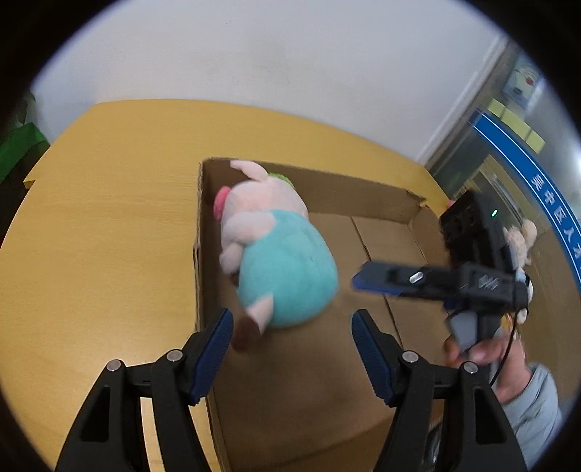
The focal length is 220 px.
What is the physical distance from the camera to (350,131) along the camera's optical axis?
0.74 meters

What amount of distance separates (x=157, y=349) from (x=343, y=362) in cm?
19.7

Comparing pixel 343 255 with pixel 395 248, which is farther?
pixel 395 248

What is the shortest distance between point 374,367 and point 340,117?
32.02 inches

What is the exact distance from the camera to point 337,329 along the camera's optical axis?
24.8 centimetres

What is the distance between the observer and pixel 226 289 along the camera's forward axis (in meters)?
0.23

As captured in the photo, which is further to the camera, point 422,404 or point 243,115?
point 243,115

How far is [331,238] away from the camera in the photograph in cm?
32.9

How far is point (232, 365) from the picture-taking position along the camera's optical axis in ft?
0.62

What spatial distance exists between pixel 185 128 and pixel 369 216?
0.41 metres

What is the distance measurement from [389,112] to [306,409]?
916 millimetres

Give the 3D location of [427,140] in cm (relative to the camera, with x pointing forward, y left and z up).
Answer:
(79.2, -61.8, 50.6)

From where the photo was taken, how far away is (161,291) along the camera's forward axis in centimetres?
20.3

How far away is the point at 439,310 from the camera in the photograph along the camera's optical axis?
33.5 cm

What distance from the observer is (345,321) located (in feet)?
0.84

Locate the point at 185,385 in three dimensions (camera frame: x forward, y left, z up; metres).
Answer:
(0.061, 0.037, -0.047)

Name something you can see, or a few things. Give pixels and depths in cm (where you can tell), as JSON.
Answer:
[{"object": "cardboard box", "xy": [362, 196], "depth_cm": 34.2}, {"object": "plush pig", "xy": [276, 254]}]

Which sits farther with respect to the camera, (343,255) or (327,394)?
(343,255)
